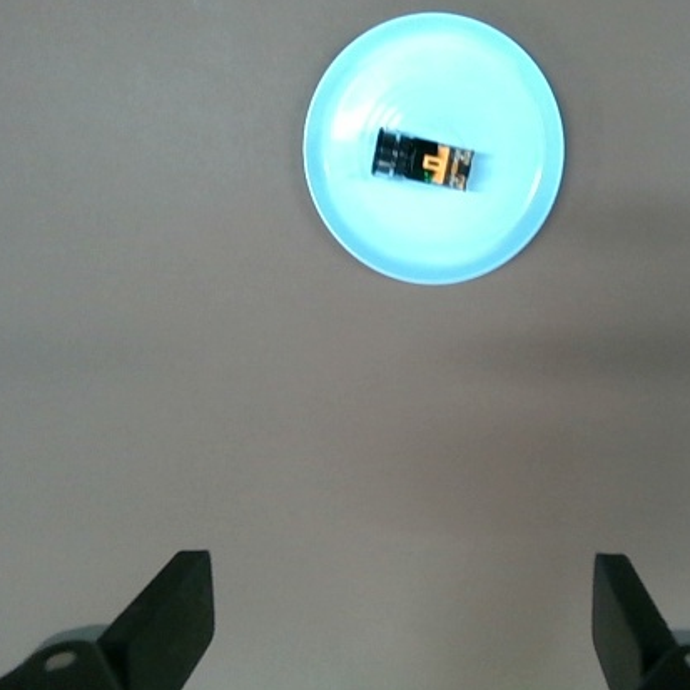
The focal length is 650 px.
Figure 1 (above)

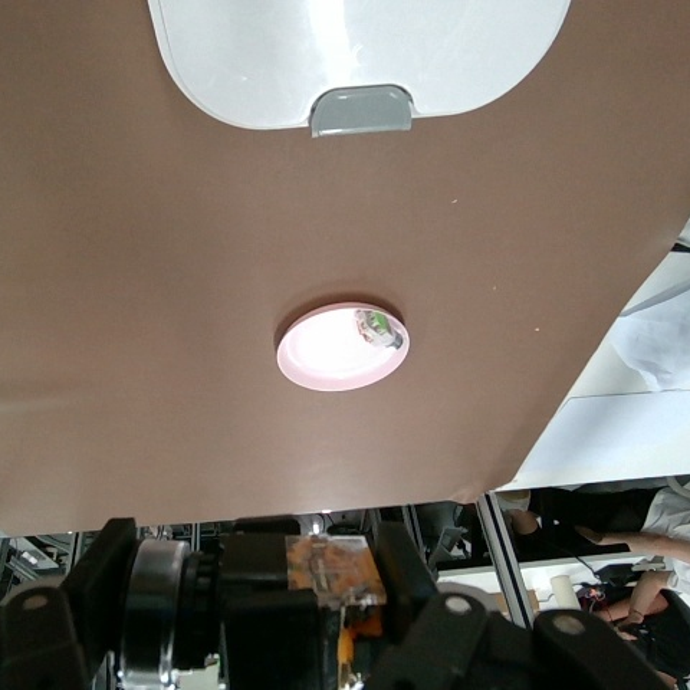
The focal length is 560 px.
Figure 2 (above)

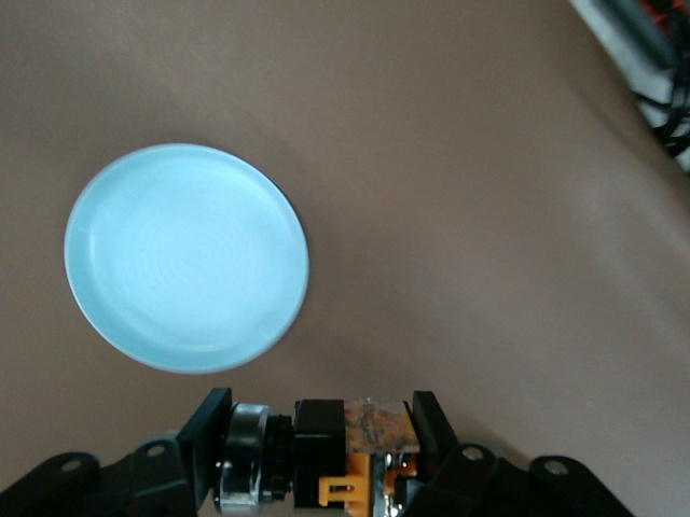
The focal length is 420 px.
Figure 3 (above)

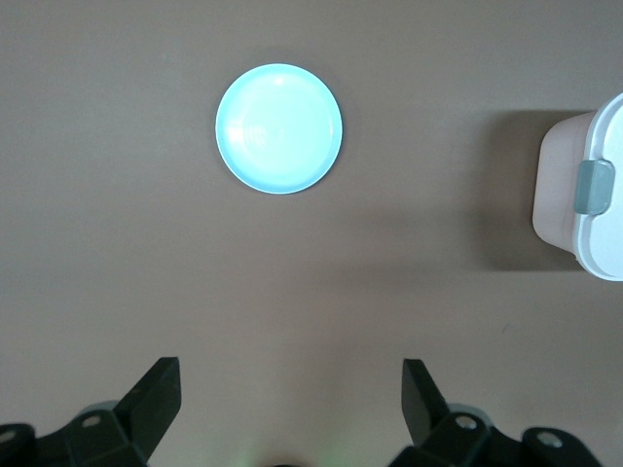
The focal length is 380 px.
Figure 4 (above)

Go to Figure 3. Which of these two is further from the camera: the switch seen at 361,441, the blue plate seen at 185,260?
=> The blue plate.
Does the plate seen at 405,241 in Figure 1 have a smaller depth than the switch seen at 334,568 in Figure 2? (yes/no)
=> No.
